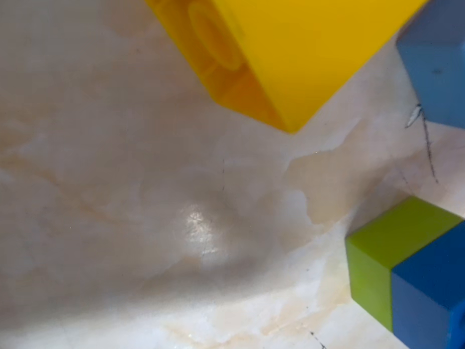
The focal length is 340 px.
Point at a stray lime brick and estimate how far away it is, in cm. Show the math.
Position in the image: (415, 222)
Endpoints: (357, 302), (422, 200)
Apparent span = √((422 − 357)² + (302 − 200)²) = 121 px
True span ≈ 4.2 cm
Distance from the camera = focal length × true span ÷ apparent span = 340 × 4.2 ÷ 121 = 11.8 cm
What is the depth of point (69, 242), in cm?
8.2
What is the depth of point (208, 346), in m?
0.12
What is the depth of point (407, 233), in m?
0.11
